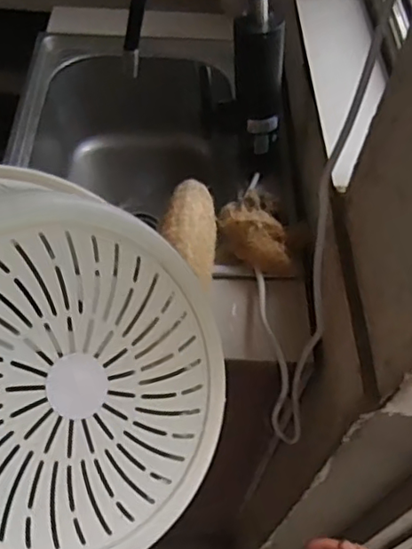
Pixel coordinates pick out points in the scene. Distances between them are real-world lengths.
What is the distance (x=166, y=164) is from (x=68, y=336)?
32.69 inches

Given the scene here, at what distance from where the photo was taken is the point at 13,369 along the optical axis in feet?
1.05

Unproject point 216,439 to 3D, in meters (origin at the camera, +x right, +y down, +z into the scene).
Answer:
(0.007, 0.114, 0.400)

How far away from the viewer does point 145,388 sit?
14.50 inches

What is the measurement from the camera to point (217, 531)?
1213mm

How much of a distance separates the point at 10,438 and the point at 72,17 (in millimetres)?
952

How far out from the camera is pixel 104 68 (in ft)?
3.43

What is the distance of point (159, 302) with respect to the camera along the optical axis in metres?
0.38

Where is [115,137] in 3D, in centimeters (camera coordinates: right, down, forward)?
(-16.7, -25.2, 110.3)

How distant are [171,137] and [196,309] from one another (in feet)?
2.54

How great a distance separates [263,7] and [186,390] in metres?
0.50

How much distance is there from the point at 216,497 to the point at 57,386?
3.258ft

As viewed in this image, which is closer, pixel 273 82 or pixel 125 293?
pixel 125 293

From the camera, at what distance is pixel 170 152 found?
3.701 feet

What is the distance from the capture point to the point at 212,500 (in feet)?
4.04

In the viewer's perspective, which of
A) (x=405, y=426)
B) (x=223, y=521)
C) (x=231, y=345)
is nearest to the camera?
(x=405, y=426)

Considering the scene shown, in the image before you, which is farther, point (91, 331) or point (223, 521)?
point (223, 521)

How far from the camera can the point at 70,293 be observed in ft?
1.14

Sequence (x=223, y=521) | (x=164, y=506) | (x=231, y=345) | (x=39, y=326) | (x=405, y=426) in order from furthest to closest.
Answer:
(x=223, y=521)
(x=231, y=345)
(x=405, y=426)
(x=164, y=506)
(x=39, y=326)

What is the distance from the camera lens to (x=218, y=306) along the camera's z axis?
72.2 centimetres

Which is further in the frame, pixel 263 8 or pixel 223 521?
pixel 223 521

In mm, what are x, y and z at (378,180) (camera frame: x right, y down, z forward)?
(166, -89, 582)

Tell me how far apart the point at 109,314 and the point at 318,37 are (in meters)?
0.69
